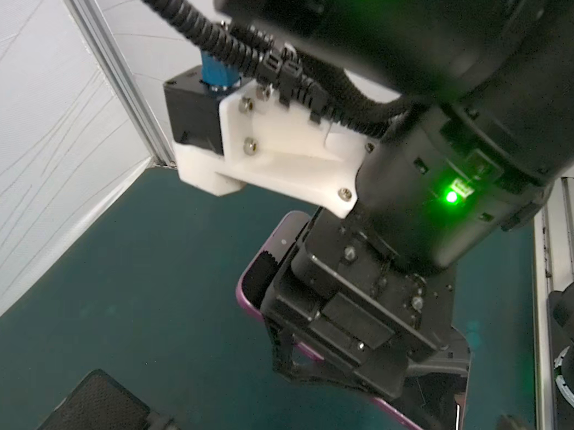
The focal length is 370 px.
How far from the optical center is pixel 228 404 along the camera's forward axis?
41.4 cm

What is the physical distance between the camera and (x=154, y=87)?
0.749 meters

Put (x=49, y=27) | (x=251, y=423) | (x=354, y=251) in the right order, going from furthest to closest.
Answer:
(x=49, y=27) > (x=251, y=423) > (x=354, y=251)

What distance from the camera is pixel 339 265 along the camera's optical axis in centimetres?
13.1

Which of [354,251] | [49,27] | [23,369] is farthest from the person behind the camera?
[49,27]

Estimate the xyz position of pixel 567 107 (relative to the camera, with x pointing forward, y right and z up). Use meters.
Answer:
(0.087, 0.073, 0.026)

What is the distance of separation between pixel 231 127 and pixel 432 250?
0.090 m

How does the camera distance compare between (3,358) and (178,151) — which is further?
(3,358)

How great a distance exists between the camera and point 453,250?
0.419 feet

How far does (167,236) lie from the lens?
2.123ft

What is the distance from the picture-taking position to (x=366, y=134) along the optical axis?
0.461 feet

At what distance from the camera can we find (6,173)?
61.3cm

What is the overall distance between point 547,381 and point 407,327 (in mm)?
323

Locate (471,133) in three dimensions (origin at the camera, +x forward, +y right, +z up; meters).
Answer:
(0.104, 0.055, 0.023)

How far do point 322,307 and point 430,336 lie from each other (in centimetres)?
4.1

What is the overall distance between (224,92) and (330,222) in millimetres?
65

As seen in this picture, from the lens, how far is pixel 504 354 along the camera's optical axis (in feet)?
1.197

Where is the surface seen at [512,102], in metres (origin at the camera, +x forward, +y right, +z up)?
(0.094, 0.061, 0.029)

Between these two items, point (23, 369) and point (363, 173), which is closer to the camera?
point (363, 173)

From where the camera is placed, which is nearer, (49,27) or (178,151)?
(178,151)

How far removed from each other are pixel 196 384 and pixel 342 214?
37.5cm

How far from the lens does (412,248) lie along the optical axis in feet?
0.432

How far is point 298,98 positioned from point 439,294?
0.299 ft
